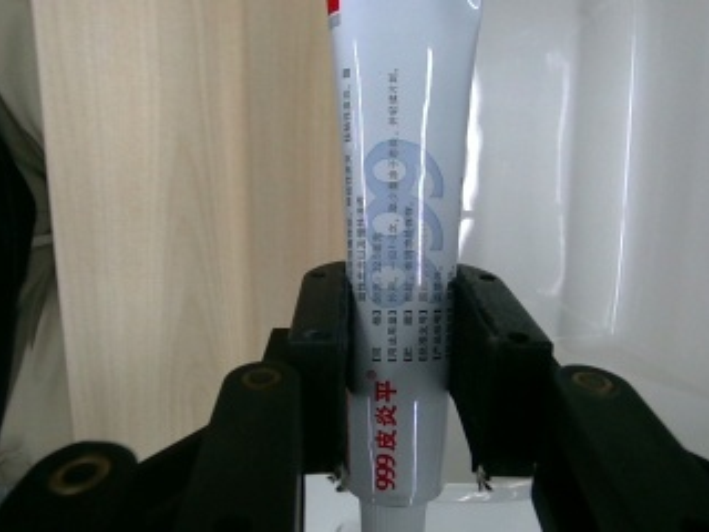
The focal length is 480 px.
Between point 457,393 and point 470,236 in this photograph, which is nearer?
point 457,393

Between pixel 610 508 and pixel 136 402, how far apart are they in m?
0.27

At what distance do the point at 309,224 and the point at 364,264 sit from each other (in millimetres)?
186

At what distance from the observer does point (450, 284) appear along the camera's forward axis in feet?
0.30

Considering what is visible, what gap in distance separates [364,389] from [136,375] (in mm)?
220

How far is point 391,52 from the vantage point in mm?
81

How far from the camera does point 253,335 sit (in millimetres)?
275

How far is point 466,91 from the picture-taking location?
0.09 metres

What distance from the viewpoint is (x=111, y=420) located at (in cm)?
27.1

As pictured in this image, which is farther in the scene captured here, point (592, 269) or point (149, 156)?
point (592, 269)

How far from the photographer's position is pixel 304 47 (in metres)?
0.26

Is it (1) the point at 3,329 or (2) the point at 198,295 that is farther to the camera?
(1) the point at 3,329

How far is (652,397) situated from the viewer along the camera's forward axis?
0.31 m

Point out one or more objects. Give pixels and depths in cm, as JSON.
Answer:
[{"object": "tube", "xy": [402, 198], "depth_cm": 8.6}]

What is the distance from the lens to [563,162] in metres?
0.28

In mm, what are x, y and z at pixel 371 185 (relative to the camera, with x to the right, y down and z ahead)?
(3, -15, 87)

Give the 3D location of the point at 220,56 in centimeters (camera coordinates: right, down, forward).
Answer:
(-7.1, -11.1, 25.3)

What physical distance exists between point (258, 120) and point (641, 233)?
9.36 inches
